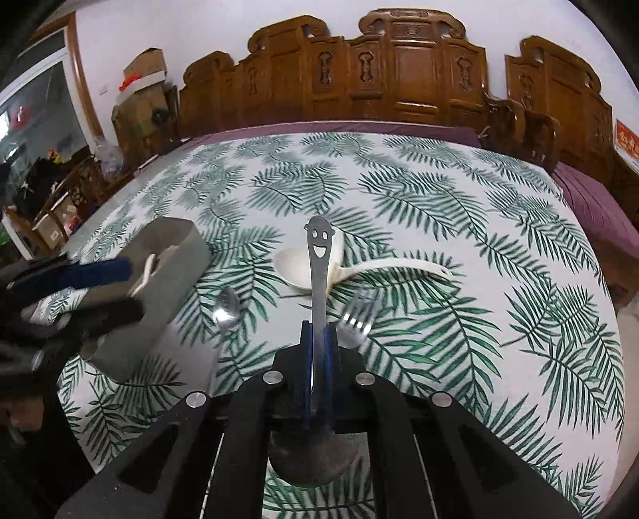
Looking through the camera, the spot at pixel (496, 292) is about 7.8 inches away.
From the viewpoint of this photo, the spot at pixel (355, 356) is 3.8 inches away.
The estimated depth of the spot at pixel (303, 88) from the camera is 42.6 inches.
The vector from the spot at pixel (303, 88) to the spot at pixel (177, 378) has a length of 55.6 inches.
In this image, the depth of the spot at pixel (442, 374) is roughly 6.3 inches.
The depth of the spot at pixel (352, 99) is 40.0 inches.
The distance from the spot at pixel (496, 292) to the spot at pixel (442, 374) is 4.2 inches.
